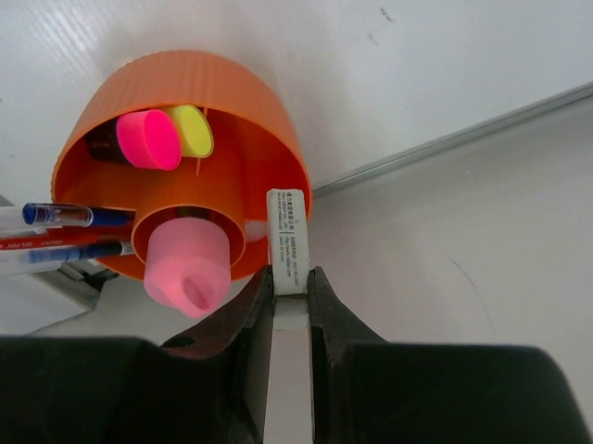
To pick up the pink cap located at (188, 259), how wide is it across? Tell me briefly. Maybe 0.04 metres.
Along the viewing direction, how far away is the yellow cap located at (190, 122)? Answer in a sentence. The camera is 0.17 metres from the yellow cap located at (190, 122).
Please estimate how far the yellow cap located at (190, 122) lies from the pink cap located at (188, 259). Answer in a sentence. That's roughly 0.06 metres.
